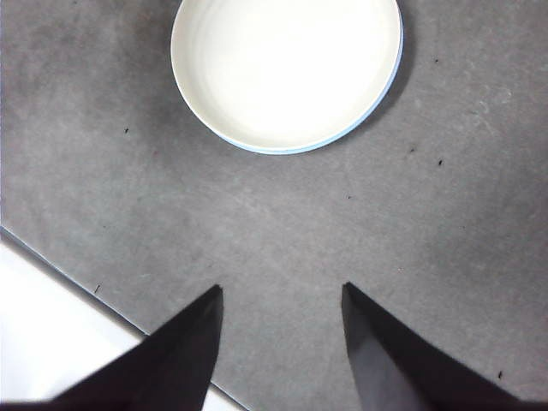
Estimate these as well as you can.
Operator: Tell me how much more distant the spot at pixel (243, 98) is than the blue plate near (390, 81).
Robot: 5 cm
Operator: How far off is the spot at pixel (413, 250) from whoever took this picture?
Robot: 31 cm
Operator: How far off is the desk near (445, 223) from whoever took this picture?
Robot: 31 cm
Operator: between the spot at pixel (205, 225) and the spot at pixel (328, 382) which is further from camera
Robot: The spot at pixel (205, 225)
